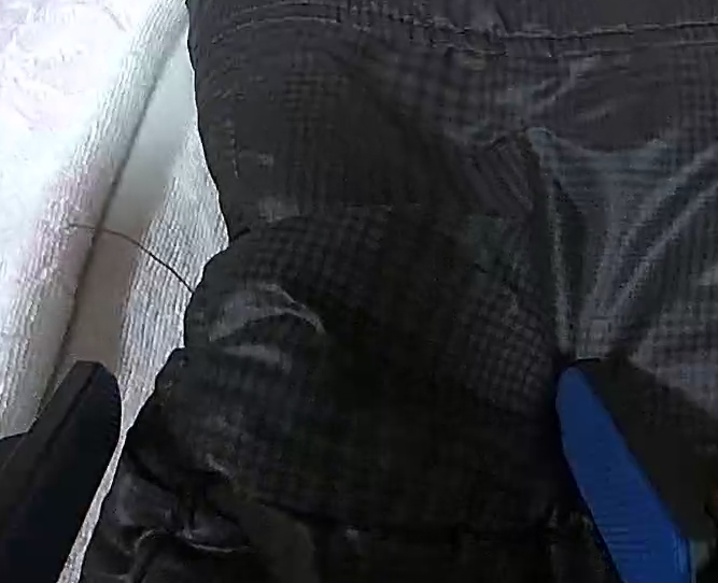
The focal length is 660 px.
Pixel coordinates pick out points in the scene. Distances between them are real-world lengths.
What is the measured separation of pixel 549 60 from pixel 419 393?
8.4 cm

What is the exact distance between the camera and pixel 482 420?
0.12m

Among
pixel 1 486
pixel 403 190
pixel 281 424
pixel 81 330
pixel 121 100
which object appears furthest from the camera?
pixel 121 100

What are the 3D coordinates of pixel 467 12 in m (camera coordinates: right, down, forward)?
(0.027, -0.068, 0.151)

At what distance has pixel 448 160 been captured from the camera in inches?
5.35

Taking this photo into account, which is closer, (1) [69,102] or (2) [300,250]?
(2) [300,250]

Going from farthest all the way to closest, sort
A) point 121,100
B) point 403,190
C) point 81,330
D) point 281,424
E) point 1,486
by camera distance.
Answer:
point 121,100, point 81,330, point 403,190, point 281,424, point 1,486

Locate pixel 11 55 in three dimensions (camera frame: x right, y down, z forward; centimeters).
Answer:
(-14.7, -9.6, 23.8)

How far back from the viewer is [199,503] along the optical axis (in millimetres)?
109

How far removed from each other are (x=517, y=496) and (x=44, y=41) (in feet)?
0.80

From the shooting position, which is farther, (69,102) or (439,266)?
(69,102)

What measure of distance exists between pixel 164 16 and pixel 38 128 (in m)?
0.06

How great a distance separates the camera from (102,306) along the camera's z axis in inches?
6.42

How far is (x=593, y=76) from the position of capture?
14.0 centimetres

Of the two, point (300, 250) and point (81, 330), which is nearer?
point (300, 250)

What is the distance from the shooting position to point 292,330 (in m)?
0.11

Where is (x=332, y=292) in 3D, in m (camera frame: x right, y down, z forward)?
(-0.005, 0.000, 0.114)

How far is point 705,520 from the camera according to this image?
0.234ft

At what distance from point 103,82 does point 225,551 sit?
169 mm

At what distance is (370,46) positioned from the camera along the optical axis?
149 mm

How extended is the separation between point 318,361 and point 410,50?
8.1 centimetres

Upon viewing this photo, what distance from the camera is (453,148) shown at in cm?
13.7

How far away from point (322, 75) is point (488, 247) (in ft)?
0.18
